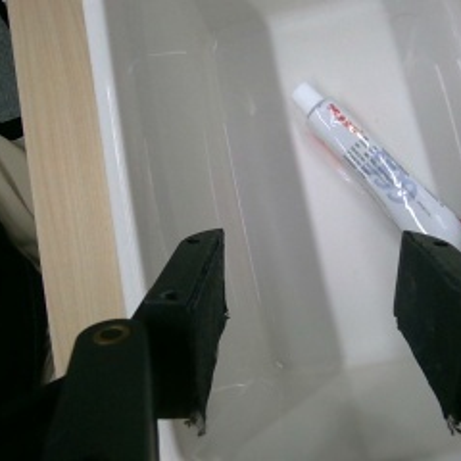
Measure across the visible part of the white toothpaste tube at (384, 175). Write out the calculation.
Physical size ≈ 2.3 cm
Edges: (369, 193), (398, 162)
Size in the image = √((398 - 369)² + (193 - 162)²) = 42 px
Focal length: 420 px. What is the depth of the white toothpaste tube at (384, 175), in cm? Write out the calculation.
Depth = focal length · physical size / size in the image = 420 · 2.3 / 42 = 23.0 cm
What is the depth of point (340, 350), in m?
0.23
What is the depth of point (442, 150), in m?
0.24
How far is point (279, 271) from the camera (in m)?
0.24
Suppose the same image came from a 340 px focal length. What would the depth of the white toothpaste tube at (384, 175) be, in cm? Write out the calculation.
Depth = focal length · physical size / size in the image = 340 · 2.3 / 42 = 18.6 cm
